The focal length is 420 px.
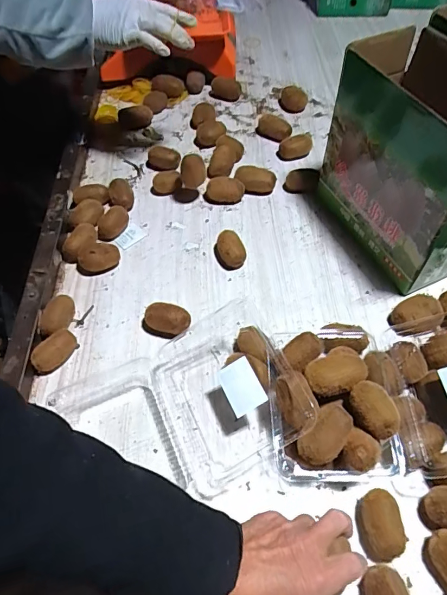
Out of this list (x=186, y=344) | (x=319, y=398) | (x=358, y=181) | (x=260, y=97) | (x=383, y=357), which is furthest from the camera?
(x=260, y=97)

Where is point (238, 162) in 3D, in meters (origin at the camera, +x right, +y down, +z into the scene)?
(0.032, -0.281, 0.877)

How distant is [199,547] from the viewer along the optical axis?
32.3 cm

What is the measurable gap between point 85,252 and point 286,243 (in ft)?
1.08

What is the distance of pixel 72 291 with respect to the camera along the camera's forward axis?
2.156 ft

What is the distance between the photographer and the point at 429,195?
1.724ft

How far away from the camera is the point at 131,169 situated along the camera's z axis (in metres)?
0.91

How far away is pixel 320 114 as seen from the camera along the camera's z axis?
3.437ft

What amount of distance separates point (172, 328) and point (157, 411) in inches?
4.40

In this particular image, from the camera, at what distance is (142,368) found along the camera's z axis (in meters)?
0.56

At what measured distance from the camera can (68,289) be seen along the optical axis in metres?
0.66

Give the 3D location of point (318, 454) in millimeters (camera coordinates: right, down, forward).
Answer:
(95, 158, 425)

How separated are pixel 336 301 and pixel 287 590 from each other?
39.0 centimetres

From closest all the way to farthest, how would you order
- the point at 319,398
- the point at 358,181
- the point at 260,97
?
the point at 319,398 < the point at 358,181 < the point at 260,97

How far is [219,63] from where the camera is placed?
4.199 ft

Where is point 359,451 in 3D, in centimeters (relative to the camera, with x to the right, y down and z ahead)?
(13.5, 15.3, 42.1)

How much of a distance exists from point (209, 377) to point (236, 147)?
534mm

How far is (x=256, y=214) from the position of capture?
77.2 cm

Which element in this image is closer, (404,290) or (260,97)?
(404,290)

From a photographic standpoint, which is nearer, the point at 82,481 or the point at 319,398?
the point at 82,481

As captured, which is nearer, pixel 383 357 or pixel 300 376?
pixel 300 376

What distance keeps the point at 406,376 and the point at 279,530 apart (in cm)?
25.5

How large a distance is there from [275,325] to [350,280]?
151mm
